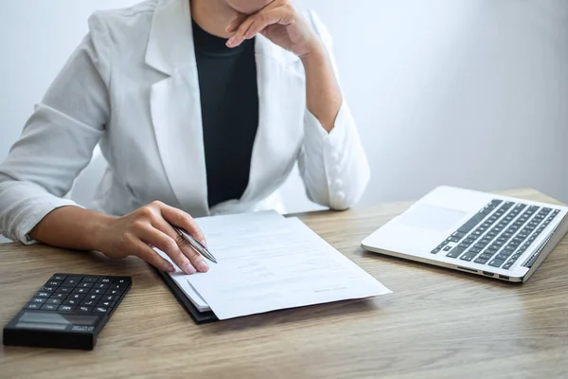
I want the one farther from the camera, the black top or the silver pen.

black top

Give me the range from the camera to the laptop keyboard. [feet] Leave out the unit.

4.6

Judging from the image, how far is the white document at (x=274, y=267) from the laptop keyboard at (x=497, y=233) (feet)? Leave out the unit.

1.0

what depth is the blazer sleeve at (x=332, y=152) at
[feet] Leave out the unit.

5.2

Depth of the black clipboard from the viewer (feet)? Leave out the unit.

3.9

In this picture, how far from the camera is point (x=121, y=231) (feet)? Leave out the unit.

4.3

